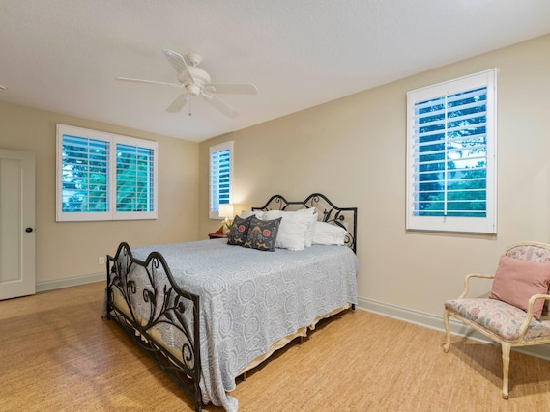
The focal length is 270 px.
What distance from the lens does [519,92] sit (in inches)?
90.2

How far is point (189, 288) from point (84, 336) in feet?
5.43

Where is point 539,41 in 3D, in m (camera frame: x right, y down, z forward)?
(2.21, -1.37, 2.22)

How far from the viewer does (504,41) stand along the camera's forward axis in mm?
2296

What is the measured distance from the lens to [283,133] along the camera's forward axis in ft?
13.8

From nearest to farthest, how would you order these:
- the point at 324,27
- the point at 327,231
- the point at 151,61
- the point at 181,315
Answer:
the point at 181,315 → the point at 324,27 → the point at 151,61 → the point at 327,231

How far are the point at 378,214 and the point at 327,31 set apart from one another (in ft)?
6.39

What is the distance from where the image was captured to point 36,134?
4.02 metres

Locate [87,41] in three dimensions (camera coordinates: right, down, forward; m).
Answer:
(-1.60, -1.41, 2.36)

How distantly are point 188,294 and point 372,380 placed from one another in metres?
1.44

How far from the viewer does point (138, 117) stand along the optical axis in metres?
4.31

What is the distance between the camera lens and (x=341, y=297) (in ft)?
9.43

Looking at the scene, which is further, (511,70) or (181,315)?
(511,70)

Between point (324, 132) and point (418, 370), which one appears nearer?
point (418, 370)

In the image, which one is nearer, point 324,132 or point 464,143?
point 464,143

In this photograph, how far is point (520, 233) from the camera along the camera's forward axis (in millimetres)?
2284

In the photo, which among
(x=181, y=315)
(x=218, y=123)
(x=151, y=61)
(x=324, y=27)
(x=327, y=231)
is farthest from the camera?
(x=218, y=123)

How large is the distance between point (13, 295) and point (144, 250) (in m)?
2.49

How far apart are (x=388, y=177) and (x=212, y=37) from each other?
224 cm

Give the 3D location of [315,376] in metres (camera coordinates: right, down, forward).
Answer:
(0.30, 1.24, 1.97)

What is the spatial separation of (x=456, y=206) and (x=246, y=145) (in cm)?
336

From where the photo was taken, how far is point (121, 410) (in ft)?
5.48

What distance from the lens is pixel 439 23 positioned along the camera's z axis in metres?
2.09
